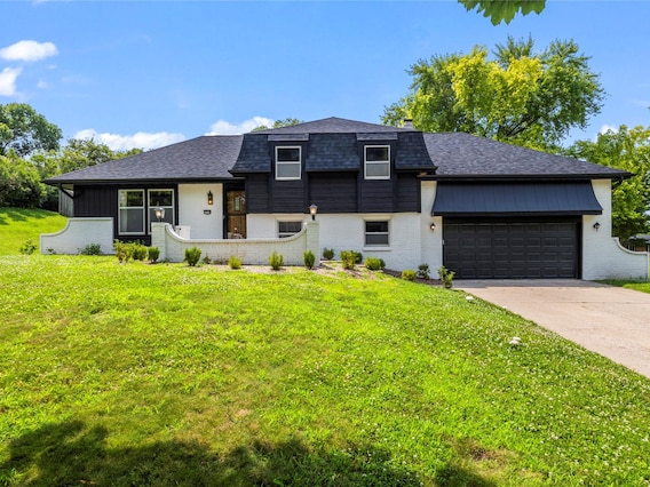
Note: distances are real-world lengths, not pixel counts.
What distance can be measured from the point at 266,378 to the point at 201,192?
13.3 m

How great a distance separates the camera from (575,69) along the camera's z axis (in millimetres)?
27578

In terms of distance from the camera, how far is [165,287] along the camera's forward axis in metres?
7.02

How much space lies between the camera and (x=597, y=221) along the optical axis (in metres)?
15.0

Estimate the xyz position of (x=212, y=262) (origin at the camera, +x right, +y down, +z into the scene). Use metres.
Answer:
(-3.58, 0.60, 11.29)

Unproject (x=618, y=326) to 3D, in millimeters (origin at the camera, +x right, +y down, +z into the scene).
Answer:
(6368, 1799, 7563)

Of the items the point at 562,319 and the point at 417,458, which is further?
the point at 562,319

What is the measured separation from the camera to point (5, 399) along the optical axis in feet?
11.0

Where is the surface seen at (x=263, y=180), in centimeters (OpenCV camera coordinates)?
(-262, -273, 1519)

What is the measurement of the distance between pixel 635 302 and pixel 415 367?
9.93 m

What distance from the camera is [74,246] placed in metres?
13.6

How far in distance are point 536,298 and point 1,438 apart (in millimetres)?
12079

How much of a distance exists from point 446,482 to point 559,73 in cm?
3257

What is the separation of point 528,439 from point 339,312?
144 inches

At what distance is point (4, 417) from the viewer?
3.10m

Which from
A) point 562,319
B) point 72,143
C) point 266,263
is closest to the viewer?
point 562,319

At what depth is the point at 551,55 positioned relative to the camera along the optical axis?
29044 mm

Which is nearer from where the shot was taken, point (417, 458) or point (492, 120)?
point (417, 458)

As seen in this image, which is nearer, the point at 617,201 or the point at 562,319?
the point at 562,319

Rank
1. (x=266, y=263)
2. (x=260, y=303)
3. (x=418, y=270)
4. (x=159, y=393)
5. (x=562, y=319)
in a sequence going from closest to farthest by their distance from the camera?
1. (x=159, y=393)
2. (x=260, y=303)
3. (x=562, y=319)
4. (x=266, y=263)
5. (x=418, y=270)

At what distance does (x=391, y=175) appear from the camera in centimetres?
1500

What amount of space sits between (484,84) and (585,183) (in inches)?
451

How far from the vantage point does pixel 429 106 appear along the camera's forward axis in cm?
2716
